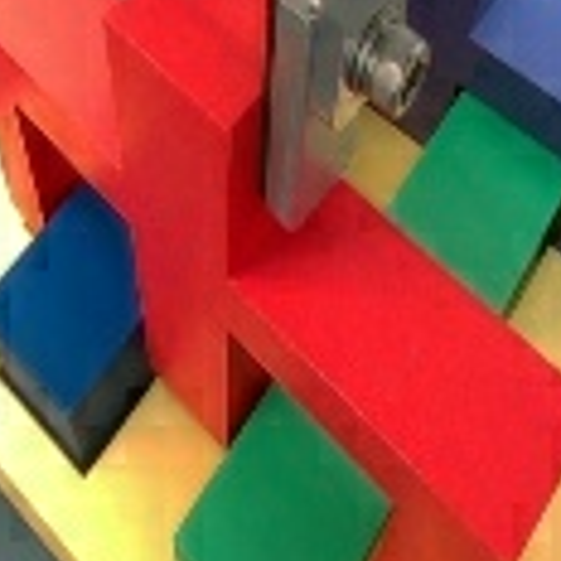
Checking: how far is the point at <45, 21> from the point at <369, 142>? Report lengths in m. -> 0.118
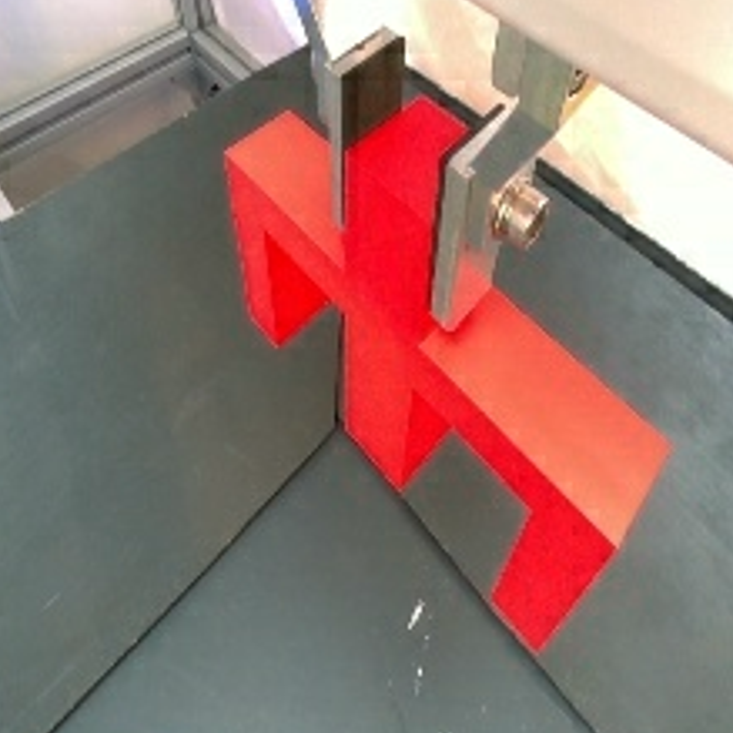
Checking: how far is the point at <574, 199> from the point at <597, 567>? Report lengths in m. -> 0.248
